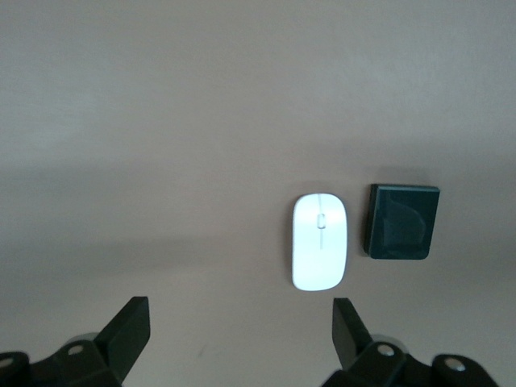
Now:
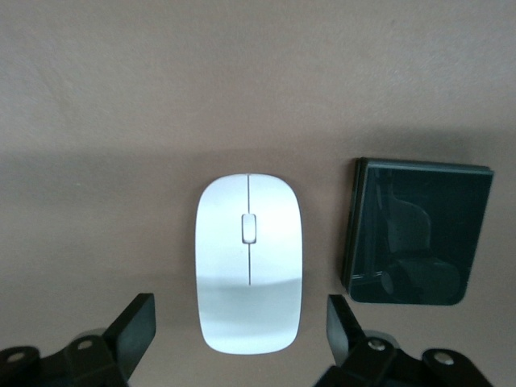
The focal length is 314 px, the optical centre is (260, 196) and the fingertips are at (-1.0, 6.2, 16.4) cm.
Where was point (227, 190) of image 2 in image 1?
[309, 202]
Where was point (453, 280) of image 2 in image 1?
[422, 246]
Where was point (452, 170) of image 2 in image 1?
[419, 190]
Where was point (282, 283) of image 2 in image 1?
[337, 249]
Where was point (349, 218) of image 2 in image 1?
[368, 214]
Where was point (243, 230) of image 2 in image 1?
[318, 222]
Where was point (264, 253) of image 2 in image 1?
[328, 233]
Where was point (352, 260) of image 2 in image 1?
[370, 237]
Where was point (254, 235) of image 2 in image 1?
[323, 224]
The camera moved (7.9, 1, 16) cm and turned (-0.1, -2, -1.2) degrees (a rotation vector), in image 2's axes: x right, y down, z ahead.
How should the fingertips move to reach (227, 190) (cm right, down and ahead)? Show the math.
Match in image 1: (309, 202)
Lens distortion: small
Corrected for the turn = (309, 202) rotated by (0.1, 2, 1.2) degrees = (320, 203)
Parallax in x = 320 − 227 = 93 px
Pixels from centre = 320 − 260 = 60 px
Depth = (focal length × move right − pixels from centre × move ahead) ÷ parallax = (314 × 7.9 − 60 × 16) ÷ 93 = (2480.6 − 960) ÷ 93 = 1520.6 ÷ 93 = 16.4 cm
Right of the camera = (x − centre x) × depth ÷ focal length = (227 − 260) × 16.4 ÷ 314 = -1.7 cm
Down from the camera = (y − centre y) × depth ÷ focal length = (190 − 196) × 16.4 ÷ 314 = -0.3 cm
Offset = (right, down, depth) − fingertips = (-1.7, -0.3, 16.4) − (-1.0, 6.2, 16.4) = (-0.7, -6.5, 0.0) cm
If I closed now, would that point be between the fingertips? no
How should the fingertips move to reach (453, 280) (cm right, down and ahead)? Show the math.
Match in image 1: (422, 246)
Lens distortion: small
Corrected for the turn = (422, 246) rotated by (0.1, 2, 1.2) degrees = (435, 250)
Parallax in y = 250 − 280 = -30 px
Pixels from centre = 250 − 196 = 54 px
Depth = (focal length × move down − pixels from centre × move ahead) ÷ parallax = (314 × 1 − 54 × 16) ÷ (-30) = (314 − 864) ÷ (-30) = -550 ÷ (-30) = 18.3 cm
Right of the camera ≈ 11.4 cm
Down from the camera ≈ 4.9 cm
Offset = (right, down, depth) − fingertips = (11.4, 4.9, 18.3) − (-1.0, 6.2, 16.4) = (12.4, -1.3, 1.9) cm
If I closed now, would that point be between the fingertips? no
